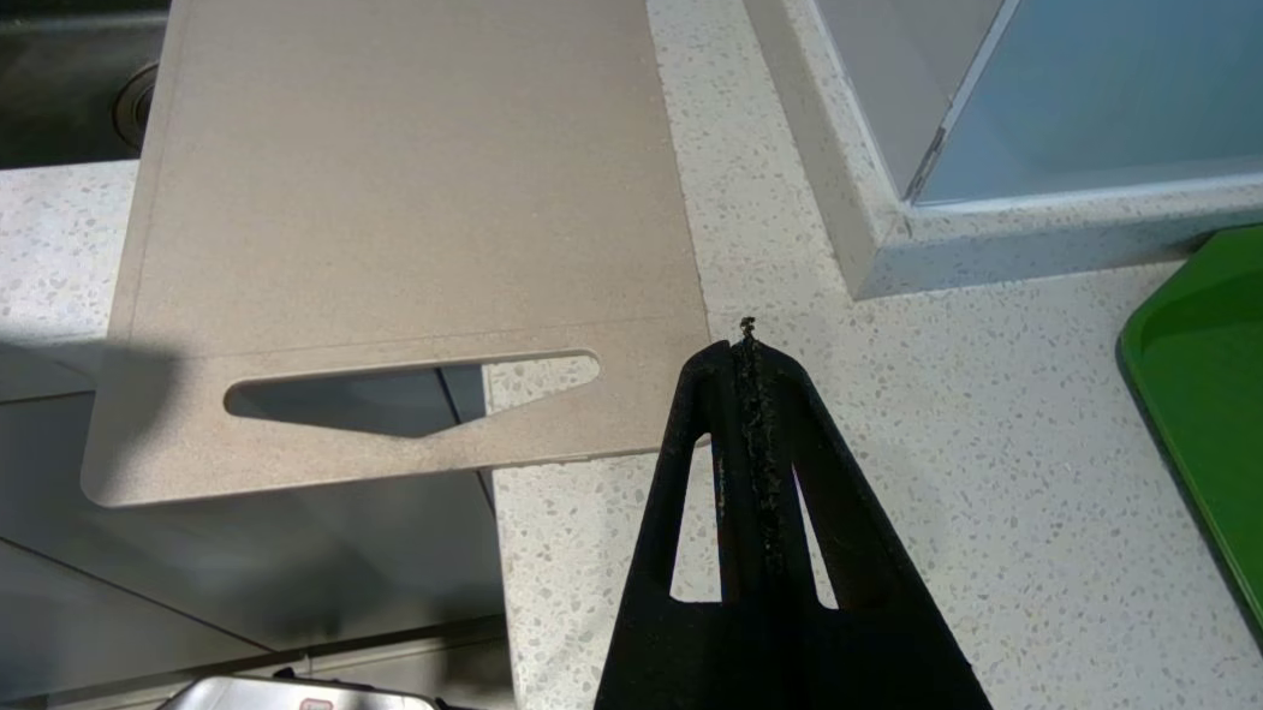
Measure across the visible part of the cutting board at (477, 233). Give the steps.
Actual span ≈ 25.4 cm
Edge pixels: (127, 233), (687, 233)
Apparent span = 687 − 127 = 560 px
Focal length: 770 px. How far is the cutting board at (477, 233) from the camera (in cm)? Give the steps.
Depth = focal length × actual span ÷ apparent span = 770 × 25.4 ÷ 560 = 34.9 cm
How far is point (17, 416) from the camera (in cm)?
37.8
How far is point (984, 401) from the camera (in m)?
0.34
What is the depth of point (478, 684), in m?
1.09
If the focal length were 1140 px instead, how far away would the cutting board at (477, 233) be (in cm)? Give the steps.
Depth = focal length × actual span ÷ apparent span = 1140 × 25.4 ÷ 560 = 51.7 cm
